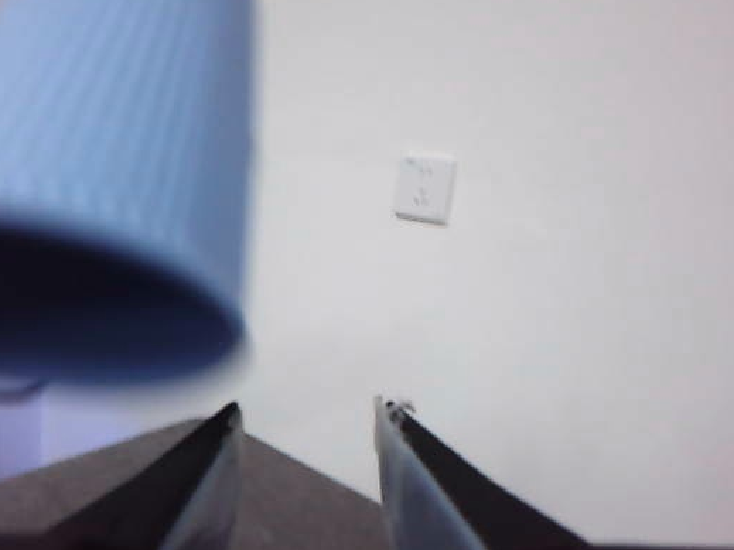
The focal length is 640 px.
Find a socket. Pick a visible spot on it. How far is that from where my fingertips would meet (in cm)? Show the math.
Where the fingertips would meet: pixel (320, 417), depth ≈ 13.4 cm
Socket: pixel (424, 188), depth ≈ 89.4 cm
Ahead = object depth - fingertip depth = 89.4 - 13.4 = 76.0 cm
Right of the fingertips ≈ 14.6 cm
Down from the fingertips ≈ -17.5 cm
Distance = sqrt(ahead^2 + right^2 + down^2) = sqrt(76.0^2 + 14.6^2 + (-17.5)^2) = 79.3 cm
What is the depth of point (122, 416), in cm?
141.6
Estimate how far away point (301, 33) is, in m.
0.970
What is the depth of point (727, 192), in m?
0.688
